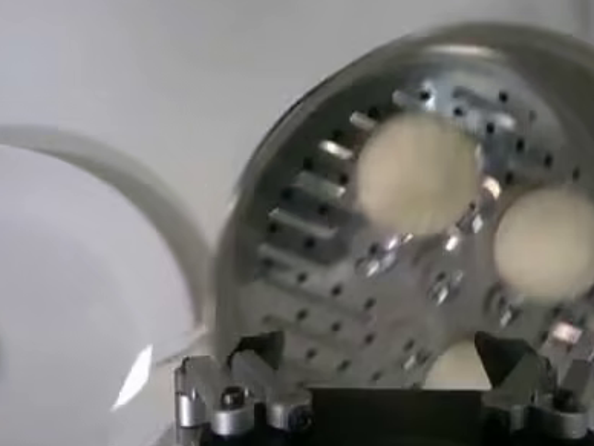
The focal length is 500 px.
**I'm trying to figure out if the spot at pixel (51, 236) or the spot at pixel (432, 103) is closer to the camera. Which?**
the spot at pixel (432, 103)

**Can you measure the spot at pixel (342, 252) to the spot at pixel (261, 299) (m)? No need to be exact.**
~0.06 meters

**Depth reading at the spot at pixel (571, 442) (m)? No need to be exact.**
~0.13 meters

**Distance of the spot at pixel (432, 103) relative to the tray near (316, 255) (m)? No need to be exact.**
~0.12 meters

